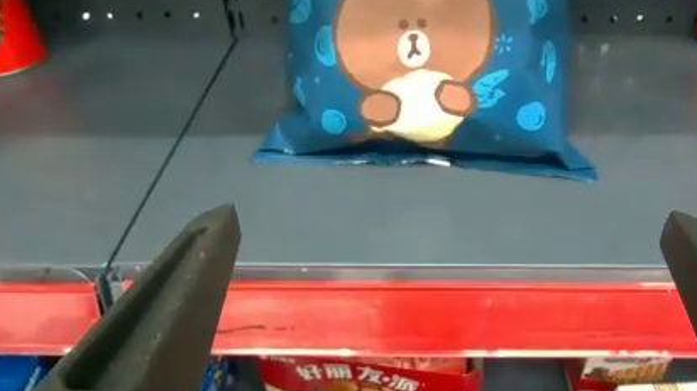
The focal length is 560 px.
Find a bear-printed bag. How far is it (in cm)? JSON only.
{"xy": [430, 29], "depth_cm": 26.6}
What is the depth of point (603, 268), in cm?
26.3
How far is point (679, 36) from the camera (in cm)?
45.8
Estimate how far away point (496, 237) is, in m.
0.278
